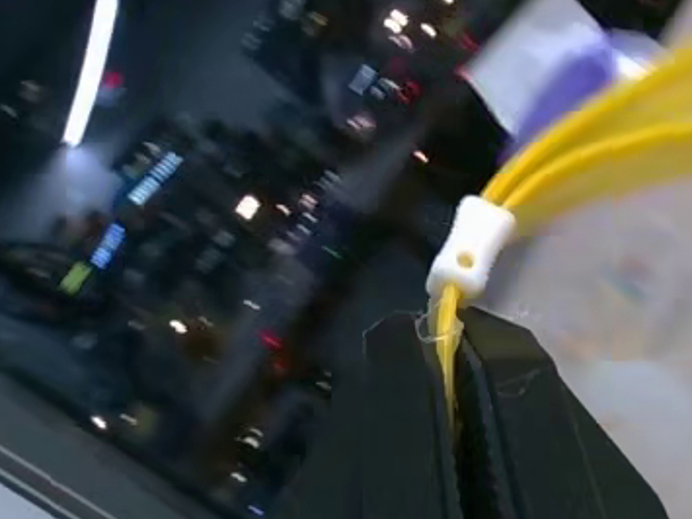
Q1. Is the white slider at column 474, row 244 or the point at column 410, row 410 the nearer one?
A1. the point at column 410, row 410

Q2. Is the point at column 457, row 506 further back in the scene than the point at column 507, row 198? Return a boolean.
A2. false

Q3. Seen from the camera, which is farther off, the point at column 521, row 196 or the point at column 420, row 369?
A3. the point at column 521, row 196

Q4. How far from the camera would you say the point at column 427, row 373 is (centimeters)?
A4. 7.8 cm

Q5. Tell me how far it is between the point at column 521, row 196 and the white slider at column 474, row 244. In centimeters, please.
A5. 1.2 cm

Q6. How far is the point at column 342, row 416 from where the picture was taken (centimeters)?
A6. 7.4 cm

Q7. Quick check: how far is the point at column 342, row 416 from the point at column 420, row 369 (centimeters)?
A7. 1.0 cm

